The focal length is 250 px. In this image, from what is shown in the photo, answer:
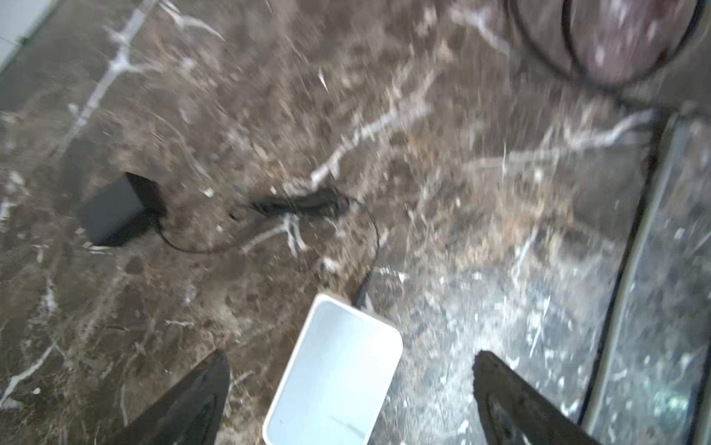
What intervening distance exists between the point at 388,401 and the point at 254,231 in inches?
6.54

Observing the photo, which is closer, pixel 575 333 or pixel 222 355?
pixel 222 355

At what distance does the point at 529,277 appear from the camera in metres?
0.196

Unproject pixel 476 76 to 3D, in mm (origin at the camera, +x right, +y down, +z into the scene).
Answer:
(108, -118, 216)

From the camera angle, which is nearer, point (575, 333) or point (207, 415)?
point (207, 415)

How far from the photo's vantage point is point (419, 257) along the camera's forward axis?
202 millimetres

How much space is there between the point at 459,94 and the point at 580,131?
10.3 centimetres

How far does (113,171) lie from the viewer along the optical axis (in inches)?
8.80

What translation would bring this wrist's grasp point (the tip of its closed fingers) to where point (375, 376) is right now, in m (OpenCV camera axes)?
(0.017, 0.049, 0.079)

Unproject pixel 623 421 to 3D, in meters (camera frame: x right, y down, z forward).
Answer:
(0.200, 0.137, 0.183)

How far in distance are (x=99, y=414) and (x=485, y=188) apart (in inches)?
14.15

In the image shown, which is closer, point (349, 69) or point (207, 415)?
point (207, 415)

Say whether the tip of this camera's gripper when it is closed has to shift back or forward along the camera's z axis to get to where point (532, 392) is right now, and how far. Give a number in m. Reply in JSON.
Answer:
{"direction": "back", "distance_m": 0.024}

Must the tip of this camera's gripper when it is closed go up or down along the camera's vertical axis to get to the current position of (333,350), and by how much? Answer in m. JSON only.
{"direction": "down", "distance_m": 0.034}

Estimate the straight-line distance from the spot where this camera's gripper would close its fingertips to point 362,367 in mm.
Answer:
92

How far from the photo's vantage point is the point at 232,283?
0.208m

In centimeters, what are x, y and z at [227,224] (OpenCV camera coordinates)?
(-10.6, 0.1, 21.3)

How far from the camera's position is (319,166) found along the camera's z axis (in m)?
0.214

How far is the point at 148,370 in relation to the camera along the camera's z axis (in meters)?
0.203

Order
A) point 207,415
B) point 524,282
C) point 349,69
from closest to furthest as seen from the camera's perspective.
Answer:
point 207,415 < point 524,282 < point 349,69

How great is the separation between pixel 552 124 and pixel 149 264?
0.359m

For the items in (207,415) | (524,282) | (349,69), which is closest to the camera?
(207,415)

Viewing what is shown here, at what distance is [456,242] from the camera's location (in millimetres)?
202

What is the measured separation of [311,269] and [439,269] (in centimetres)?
10.4

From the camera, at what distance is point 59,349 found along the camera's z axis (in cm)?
20.9

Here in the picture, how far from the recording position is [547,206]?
20.1 cm

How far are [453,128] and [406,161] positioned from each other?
49 millimetres
